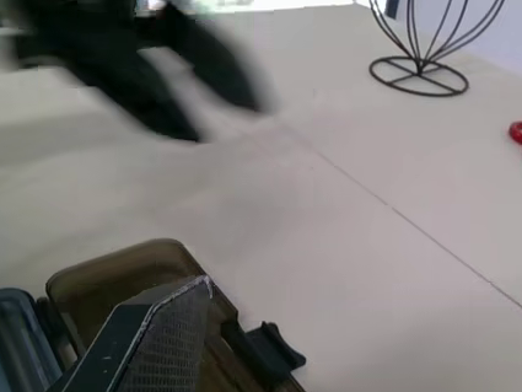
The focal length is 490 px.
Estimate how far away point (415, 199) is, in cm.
40.5
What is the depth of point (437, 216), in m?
0.388
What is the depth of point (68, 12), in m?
0.210
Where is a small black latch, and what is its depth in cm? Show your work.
Pixel: (270, 358)
Opposite edges: (245, 360), (278, 331)
Size in pixels = sqrt((278 - 245)^2 + (360 - 331)^2) = 44 px
Physical size ≈ 2.4 cm
Distance from the camera = focal length * physical size / size in pixels = 490 * 2.4 / 44 = 26.7 cm
